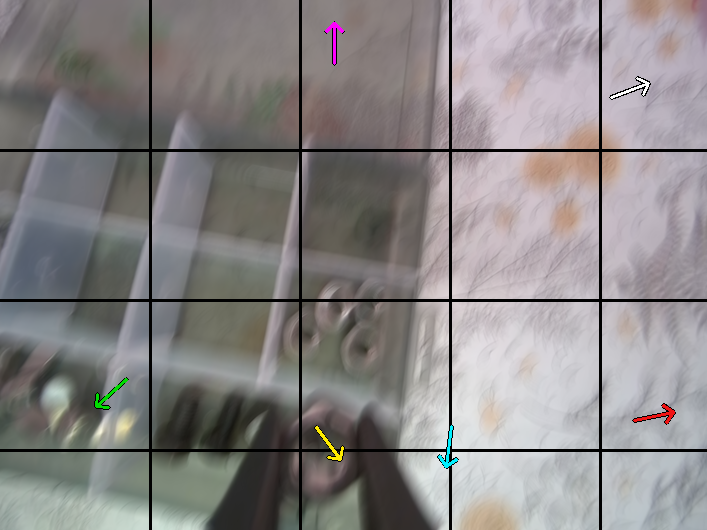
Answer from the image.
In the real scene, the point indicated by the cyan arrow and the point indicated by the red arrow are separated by 16.0 cm, point to point.
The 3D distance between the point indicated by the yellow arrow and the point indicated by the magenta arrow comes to 28.8 cm.
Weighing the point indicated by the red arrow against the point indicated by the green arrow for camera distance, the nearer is the point indicated by the green arrow.
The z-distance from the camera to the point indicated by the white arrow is 26.6 cm.
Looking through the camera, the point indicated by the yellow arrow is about 7.6 cm away.
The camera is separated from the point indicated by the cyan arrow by 20.7 cm.
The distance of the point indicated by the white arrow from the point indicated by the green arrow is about 47.2 cm.
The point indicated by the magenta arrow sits 24.3 cm from the camera.
